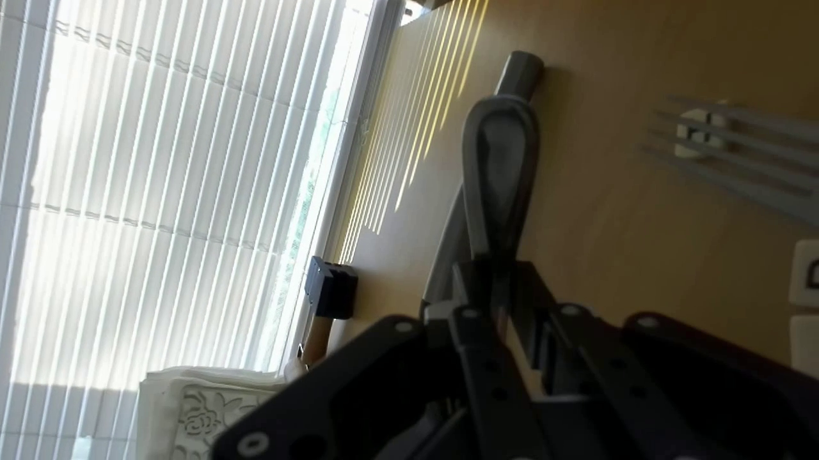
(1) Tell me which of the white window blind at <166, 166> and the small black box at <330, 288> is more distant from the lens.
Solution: The white window blind.
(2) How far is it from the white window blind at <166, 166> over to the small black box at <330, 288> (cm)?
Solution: 27.9 cm.
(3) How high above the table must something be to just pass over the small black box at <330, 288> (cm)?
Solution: 4.4 cm.
